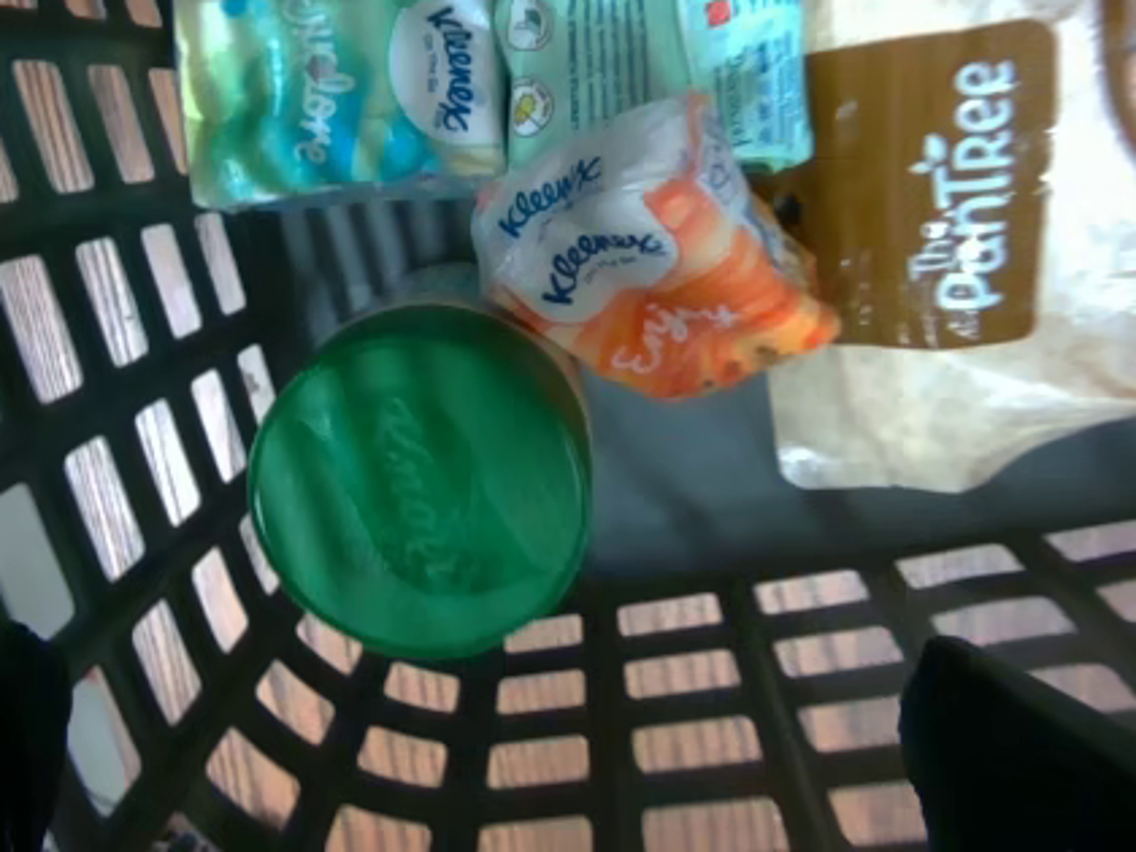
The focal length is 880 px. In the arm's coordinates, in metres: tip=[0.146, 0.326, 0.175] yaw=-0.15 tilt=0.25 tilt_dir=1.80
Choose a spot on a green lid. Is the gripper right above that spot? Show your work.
Green lid: at (420, 469)
Spot straight below the gripper: (505, 464)
Gap right in the picture ≈ -0.017 m
Gap up in the picture ≈ -0.003 m
Picture right, in the arm's axes = (cos(yaw), sin(yaw)) = (cos(-0.15), sin(-0.15)) = (0.989, -0.149)
Picture up, in the arm's axes = (-sin(yaw), cos(yaw)) = (0.149, 0.989)
Move = gap right · picture right + gap up · picture up = -0.017 · (0.989, -0.149) + (-0.003) · (0.149, 0.989) = (-0.017, 0.000) m
Goal = tip + move = (0.146, 0.326) + (-0.017, 0.000) = (0.129, 0.326) m
Length of the move = √((-0.017)² + 0.000²) = 0.017 m
Lined up (within 0.02 m)? 0.017 < 0.02, so yes
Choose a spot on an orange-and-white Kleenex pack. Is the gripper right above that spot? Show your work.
Orange-and-white Kleenex pack: at (642, 261)
Spot straight below the gripper: (505, 464)
Gap right in the picture ≈ 0.025 m
Gap up in the picture ≈ 0.036 m
Picture right, in the arm's axes = (cos(yaw), sin(yaw)) = (cos(-0.15), sin(-0.15)) = (0.989, -0.149)
Picture up, in the arm's axes = (-sin(yaw), cos(yaw)) = (0.149, 0.989)
Move = gap right · picture right + gap up · picture up = 0.025 · (0.989, -0.149) + 0.036 · (0.149, 0.989) = (0.030, 0.032) m
Goal = tip + move = (0.146, 0.326) + (0.030, 0.032) = (0.176, 0.358) m
Length of the move = √(0.030² + 0.032²) = 0.044 m
Lined up (within 0.02 m)? 0.044 ≥ 0.02, so no
